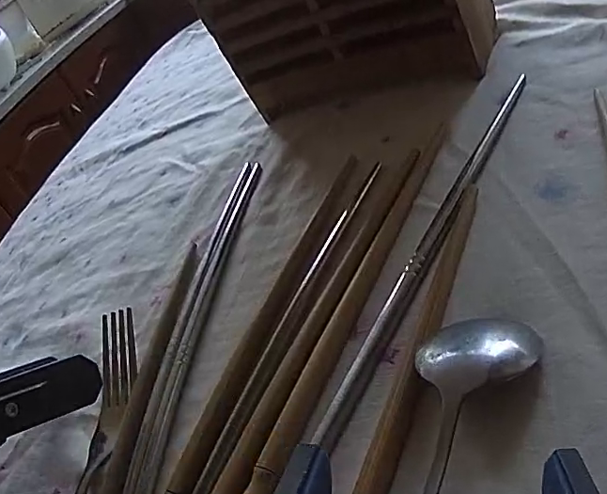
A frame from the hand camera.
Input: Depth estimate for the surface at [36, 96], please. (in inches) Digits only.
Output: 49.0
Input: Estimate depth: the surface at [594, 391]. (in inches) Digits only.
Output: 5.0
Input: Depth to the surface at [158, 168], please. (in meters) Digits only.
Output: 0.386
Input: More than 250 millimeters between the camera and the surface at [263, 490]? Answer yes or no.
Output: no
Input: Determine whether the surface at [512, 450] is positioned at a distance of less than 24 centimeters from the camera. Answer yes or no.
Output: yes
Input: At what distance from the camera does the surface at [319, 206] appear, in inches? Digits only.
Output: 9.6
